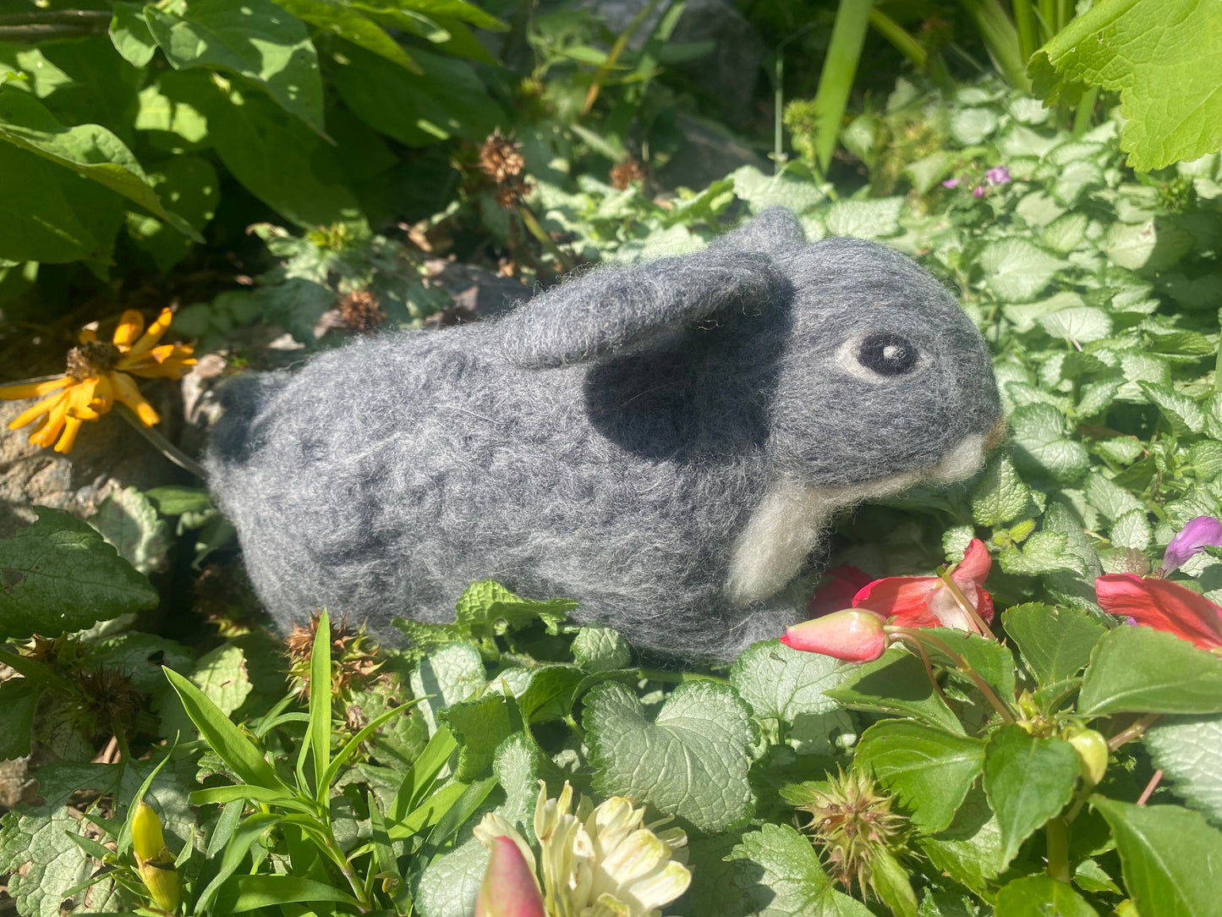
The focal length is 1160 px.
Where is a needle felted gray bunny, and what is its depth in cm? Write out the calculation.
Location: (611, 442)
Edges: (232, 515), (990, 368)
Apparent size = sqrt((990 - 232)^2 + (515 - 368)^2) = 772 px
Physical size ≈ 19.2 cm
Distance from the camera = focal length * physical size / apparent size = 1160 * 19.2 / 772 = 28.8 cm
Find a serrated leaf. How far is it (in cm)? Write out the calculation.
Location: (673, 751)
Edges: (584, 716), (749, 784)
Apparent size = sqrt((749 - 584)^2 + (784 - 716)^2) = 178 px
Physical size ≈ 3.9 cm
Distance from the camera = focal length * physical size / apparent size = 1160 * 3.9 / 178 = 25.4 cm
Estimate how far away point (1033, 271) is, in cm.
35.5
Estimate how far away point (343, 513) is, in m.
0.295
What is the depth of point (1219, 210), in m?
0.361
